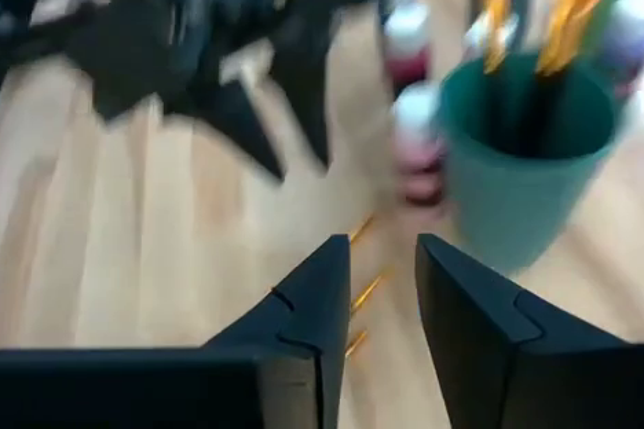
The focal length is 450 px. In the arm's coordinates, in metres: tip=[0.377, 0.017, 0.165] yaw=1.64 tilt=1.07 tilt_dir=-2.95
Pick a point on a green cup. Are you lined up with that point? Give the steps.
Green cup: at (513, 193)
Going straight down, the gripper lands at: (438, 419)
Gap right in the image ≈ 0.049 m
Gap up in the image ≈ 0.072 m
Image right, in the arm's axes = (cos(yaw), sin(yaw)) = (cos(1.64), sin(1.64)) = (-0.069, 0.998)
Image up, in the arm's axes = (-sin(yaw), cos(yaw)) = (-0.998, -0.069)
Move = gap right × image right + gap up × image up = 0.049 × (-0.069, 0.998) + 0.072 × (-0.998, -0.069) = (-0.075, 0.044) m
Target = tip + move = (0.377, 0.017) + (-0.075, 0.044) = (0.302, 0.061) m
Length of the move = √((-0.075)² + 0.044²) = 0.087 m
Lined up (within 0.02 m)? 0.087 ≥ 0.02, so no
